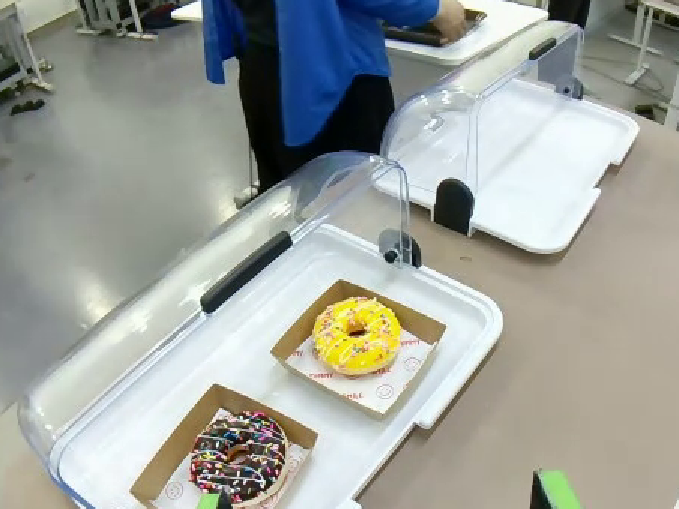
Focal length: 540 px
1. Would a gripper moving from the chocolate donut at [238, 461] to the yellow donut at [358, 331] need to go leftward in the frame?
no
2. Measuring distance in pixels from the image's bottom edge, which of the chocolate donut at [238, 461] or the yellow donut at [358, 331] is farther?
the yellow donut
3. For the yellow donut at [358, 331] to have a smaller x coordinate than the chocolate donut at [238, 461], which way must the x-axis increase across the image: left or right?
left
